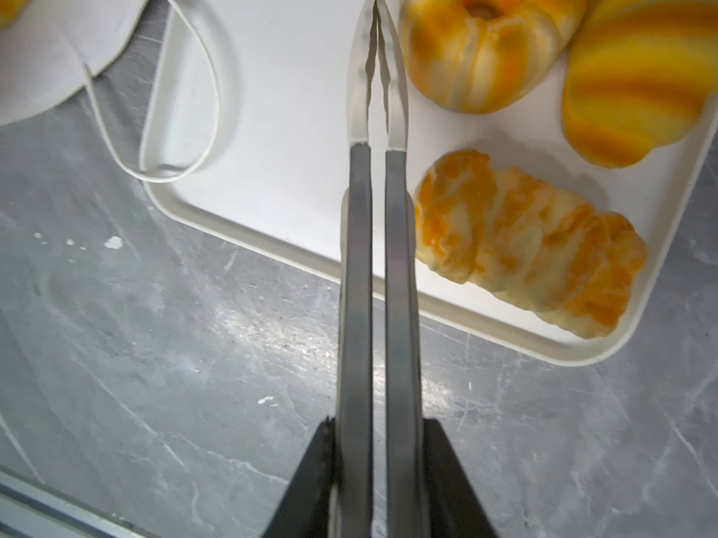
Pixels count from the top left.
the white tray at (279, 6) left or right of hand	Left.
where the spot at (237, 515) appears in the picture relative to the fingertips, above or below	Below.
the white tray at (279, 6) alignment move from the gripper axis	5.6 centimetres left / 11.6 centimetres up.
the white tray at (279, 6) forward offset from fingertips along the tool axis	18.3 centimetres.
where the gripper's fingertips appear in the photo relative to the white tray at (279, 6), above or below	Below.
